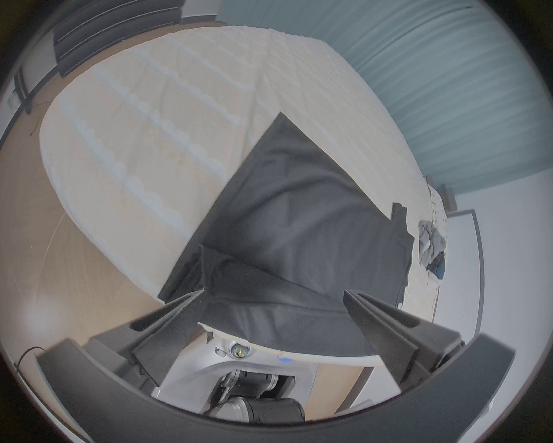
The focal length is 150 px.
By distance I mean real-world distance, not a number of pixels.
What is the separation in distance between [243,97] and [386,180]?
0.465 meters

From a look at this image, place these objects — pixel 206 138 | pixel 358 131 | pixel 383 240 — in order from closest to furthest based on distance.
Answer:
pixel 206 138
pixel 383 240
pixel 358 131

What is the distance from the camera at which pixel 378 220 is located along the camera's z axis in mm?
320

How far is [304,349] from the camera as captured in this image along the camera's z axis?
0.180 m

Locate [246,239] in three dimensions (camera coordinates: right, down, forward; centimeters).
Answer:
(-3.3, 2.0, 16.5)

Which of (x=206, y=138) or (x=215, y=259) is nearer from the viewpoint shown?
(x=215, y=259)

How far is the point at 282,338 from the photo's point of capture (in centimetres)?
16.7

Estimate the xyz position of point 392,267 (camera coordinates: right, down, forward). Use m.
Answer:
(0.324, 0.129, 0.341)

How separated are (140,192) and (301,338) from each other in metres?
0.274

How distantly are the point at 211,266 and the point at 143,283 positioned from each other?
0.077m

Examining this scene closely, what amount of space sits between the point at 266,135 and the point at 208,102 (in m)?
0.103

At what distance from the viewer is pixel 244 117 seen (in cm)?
19.5

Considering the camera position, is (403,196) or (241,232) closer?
(241,232)

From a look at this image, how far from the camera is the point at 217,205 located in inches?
6.29

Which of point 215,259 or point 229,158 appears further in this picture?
point 229,158

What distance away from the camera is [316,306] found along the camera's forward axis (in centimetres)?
19.5

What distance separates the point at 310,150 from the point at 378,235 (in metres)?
0.252

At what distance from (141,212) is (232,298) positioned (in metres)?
0.132

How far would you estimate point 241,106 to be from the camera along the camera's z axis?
0.196m

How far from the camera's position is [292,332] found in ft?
0.569

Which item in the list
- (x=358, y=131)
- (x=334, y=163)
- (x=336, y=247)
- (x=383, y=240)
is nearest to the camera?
(x=336, y=247)

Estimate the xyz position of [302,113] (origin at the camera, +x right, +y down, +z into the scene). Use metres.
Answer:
(0.053, -0.218, 0.261)

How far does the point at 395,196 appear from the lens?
1.397 ft
